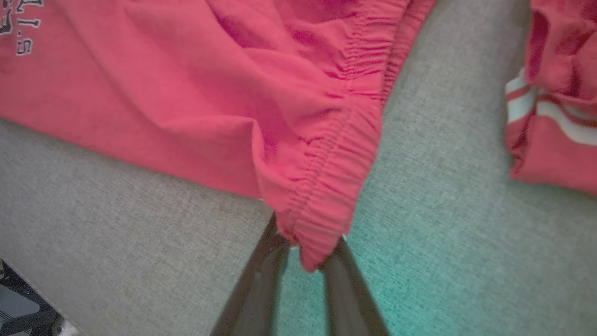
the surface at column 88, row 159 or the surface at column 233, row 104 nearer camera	The surface at column 233, row 104.
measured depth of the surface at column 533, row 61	8 centimeters.
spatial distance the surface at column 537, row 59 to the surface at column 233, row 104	12 centimeters.
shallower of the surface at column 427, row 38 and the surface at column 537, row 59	The surface at column 537, row 59.
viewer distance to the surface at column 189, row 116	10 centimeters.
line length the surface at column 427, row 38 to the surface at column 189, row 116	12 centimeters.
